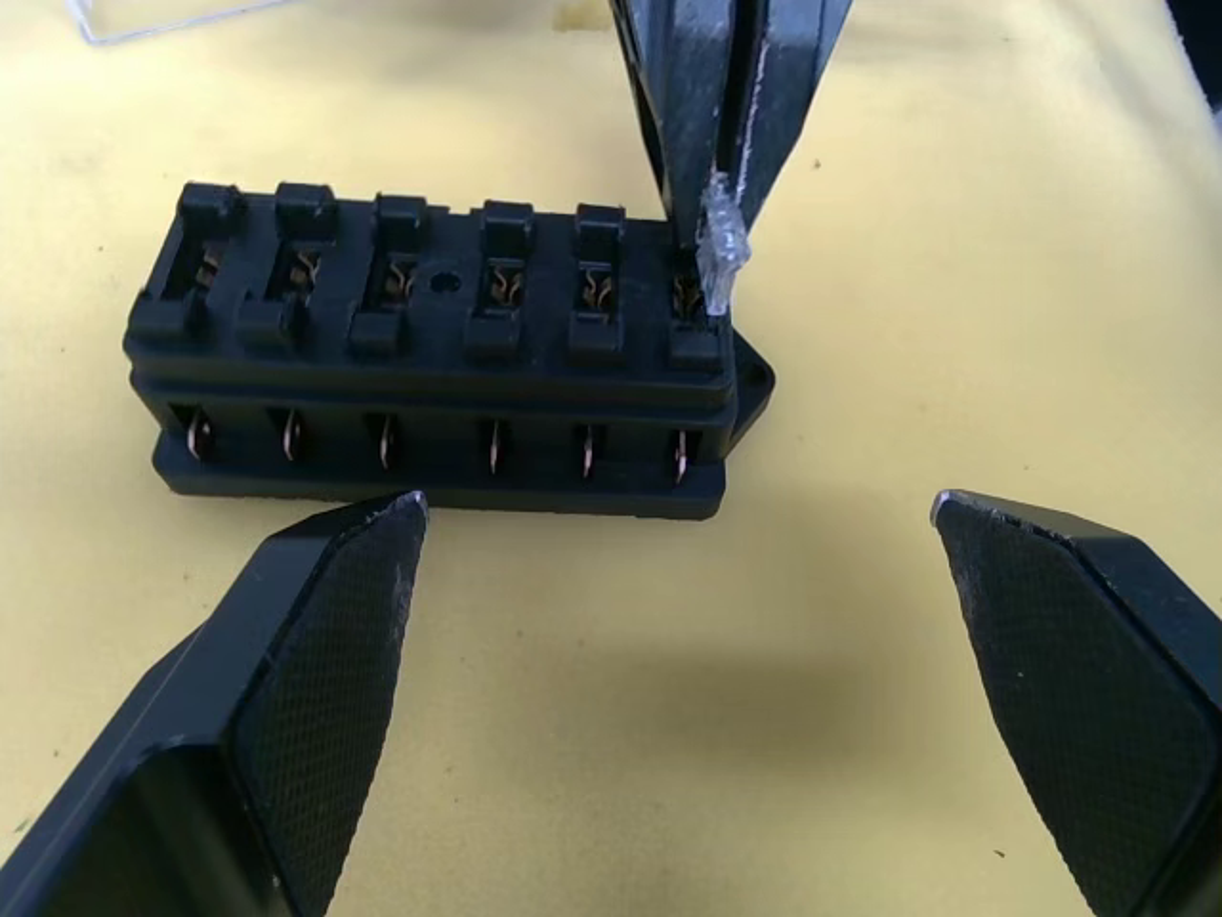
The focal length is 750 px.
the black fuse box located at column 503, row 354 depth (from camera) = 10.6 cm
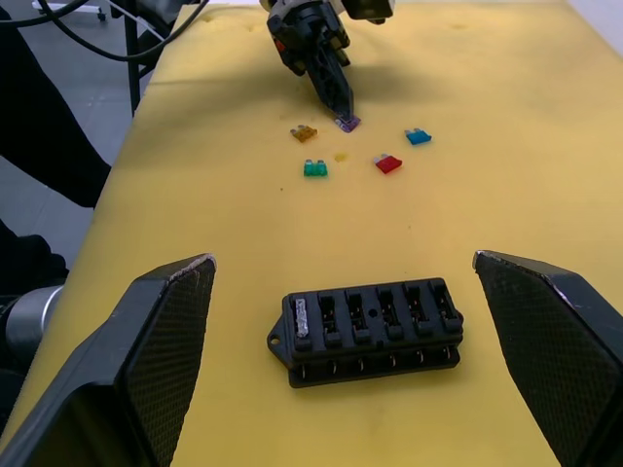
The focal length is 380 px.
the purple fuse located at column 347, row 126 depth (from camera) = 34.5 cm
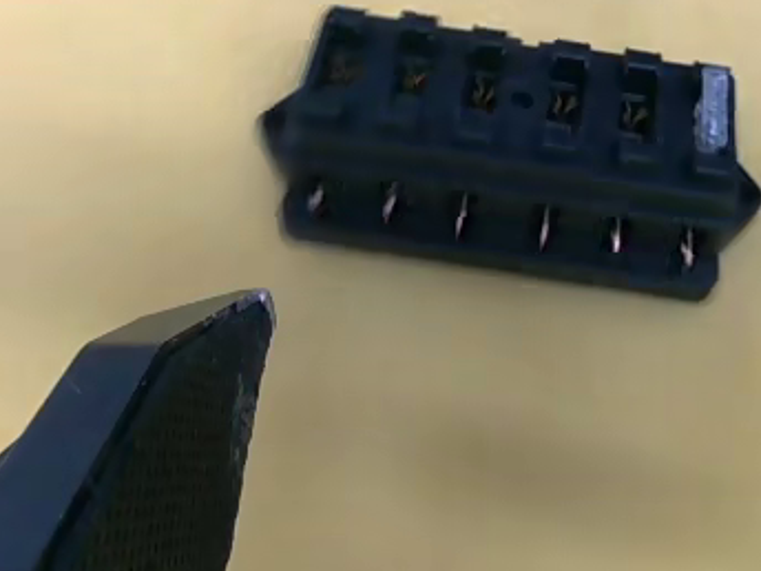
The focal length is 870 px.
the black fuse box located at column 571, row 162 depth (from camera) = 16.2 cm
